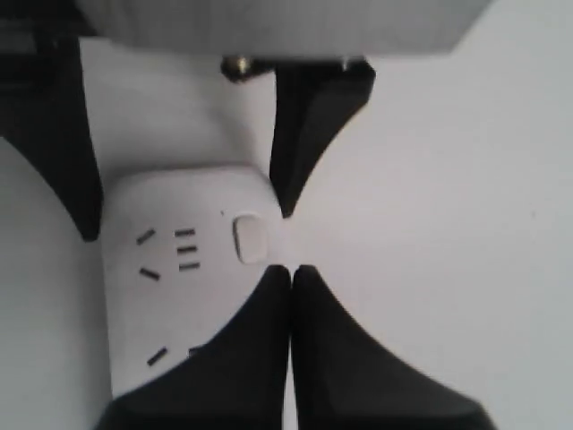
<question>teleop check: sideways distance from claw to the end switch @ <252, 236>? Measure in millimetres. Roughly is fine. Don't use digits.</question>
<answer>Fifteen millimetres to the left</answer>
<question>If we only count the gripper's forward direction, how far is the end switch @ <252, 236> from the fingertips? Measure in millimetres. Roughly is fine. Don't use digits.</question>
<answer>Sixty-one millimetres</answer>
